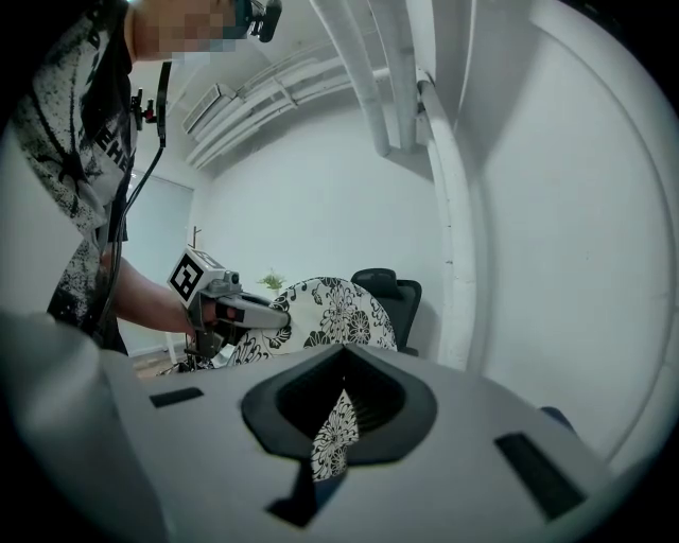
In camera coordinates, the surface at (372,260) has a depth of 1.1 m.
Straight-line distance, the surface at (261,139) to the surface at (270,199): 1.1 m.
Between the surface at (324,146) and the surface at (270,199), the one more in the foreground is the surface at (324,146).
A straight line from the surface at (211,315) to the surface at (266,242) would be 1.5 m long.
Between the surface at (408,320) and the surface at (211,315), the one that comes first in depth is the surface at (211,315).
